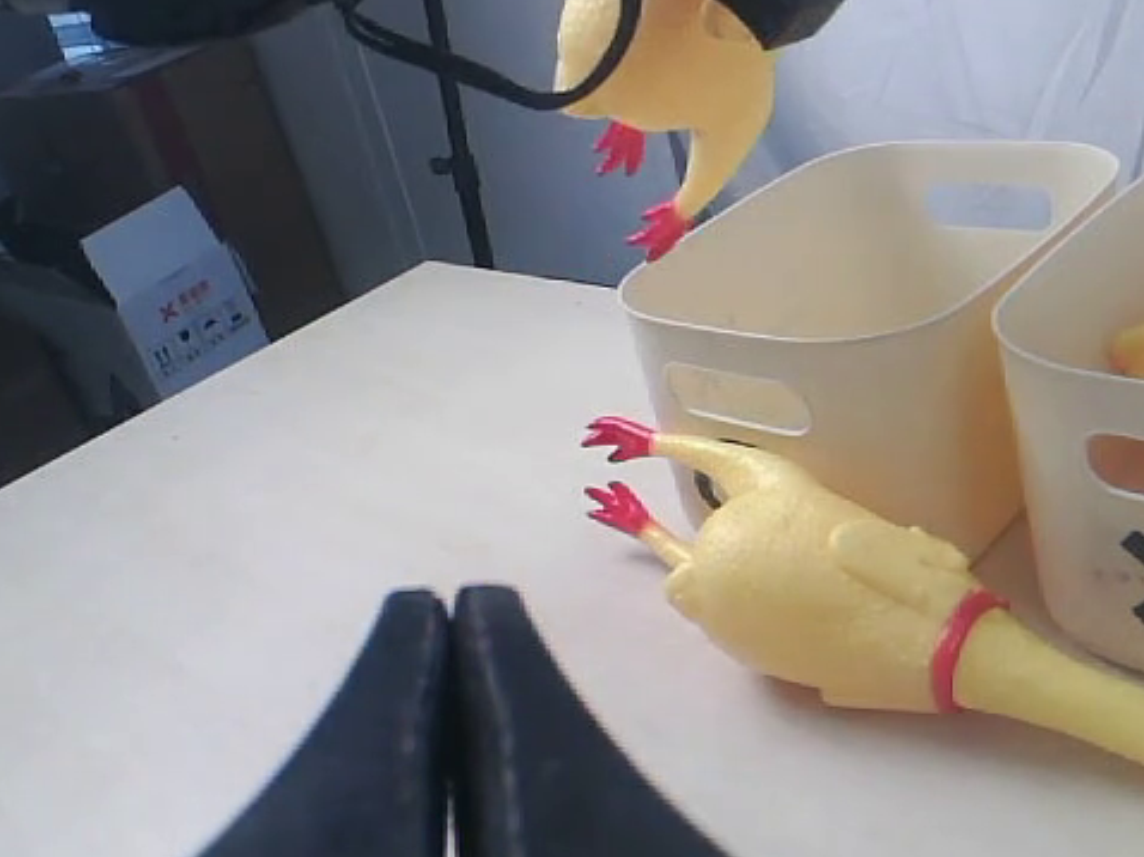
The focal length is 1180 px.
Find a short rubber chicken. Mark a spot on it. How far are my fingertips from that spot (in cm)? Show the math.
Where the fingertips would meet: pixel (445, 670), depth ≈ 12.0 cm
Short rubber chicken: pixel (846, 604), depth ≈ 47.2 cm
Ahead = object depth - fingertip depth = 47.2 - 12.0 = 35.2 cm
Right of the fingertips ≈ 15.8 cm
Down from the fingertips ≈ 6.7 cm
Straight-line distance = √(ahead² + right² + down²) = √(35.2² + 15.8² + 6.7²) = 39.2 cm
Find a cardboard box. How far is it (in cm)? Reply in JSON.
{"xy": [171, 317], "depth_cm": 203.6}
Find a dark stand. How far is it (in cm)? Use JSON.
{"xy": [458, 166], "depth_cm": 125.1}
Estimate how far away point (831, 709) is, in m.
0.503
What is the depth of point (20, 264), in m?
2.200
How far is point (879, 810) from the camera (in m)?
0.452
